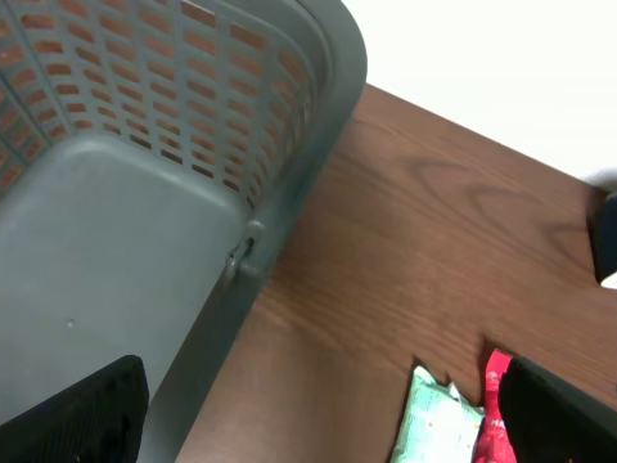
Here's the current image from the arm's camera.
Work out whether the spot at (310,323) or the spot at (316,89) is the more distant one. Use a full sentence.
Depth comparison of the spot at (310,323) and the spot at (316,89): the farther is the spot at (310,323).
Which one is more in the foreground, the spot at (595,238) or the spot at (205,292)? Use a full sentence.
Of the spot at (595,238) and the spot at (205,292), the camera is closer to the spot at (205,292).
Distance of the spot at (205,292) relative to the spot at (595,238) in centimeters? Use a full sentence.
The distance from the spot at (595,238) to the spot at (205,292) is 49.9 cm.
Is the spot at (228,283) farther from the camera than the spot at (516,331), or is it the other way around? Use a full sentence.
Checking the spot at (228,283) against the spot at (516,331), the farther from the camera turns out to be the spot at (516,331).
Depth estimate for the spot at (306,419), please. (in centimeters) Use a full sentence.
From where the picture was taken, the spot at (306,419) is about 40.7 cm away.
How much is the distance from the spot at (306,419) to the spot at (516,331) in centimeters? Use a full sentence.
Measured in 3D, the distance from the spot at (306,419) to the spot at (516,331) is 26.3 cm.
Let me check the distance from the spot at (310,323) to the spot at (316,89). (in centimeters) Use a full sentence.
Measured point to point, the spot at (310,323) and the spot at (316,89) are 27.3 cm apart.
